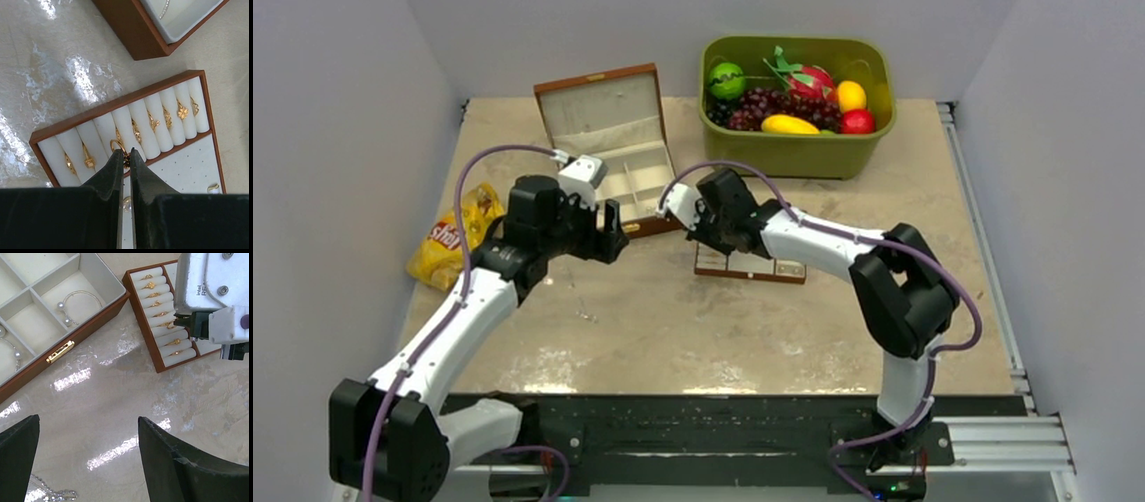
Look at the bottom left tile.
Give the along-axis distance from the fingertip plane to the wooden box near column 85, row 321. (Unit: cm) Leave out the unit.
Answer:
13.9
